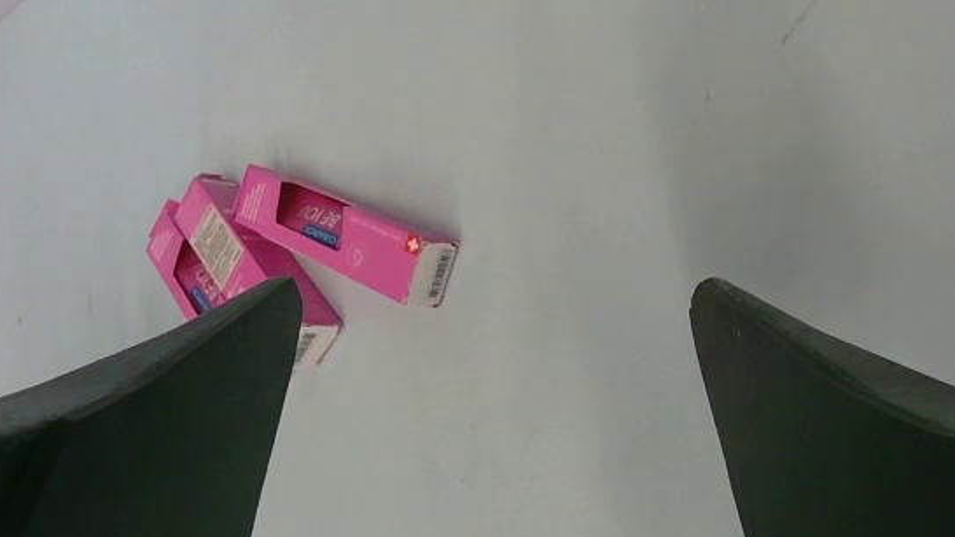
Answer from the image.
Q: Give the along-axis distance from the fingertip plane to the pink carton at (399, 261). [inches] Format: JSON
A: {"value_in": 4.9}
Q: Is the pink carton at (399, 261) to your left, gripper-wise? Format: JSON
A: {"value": true}
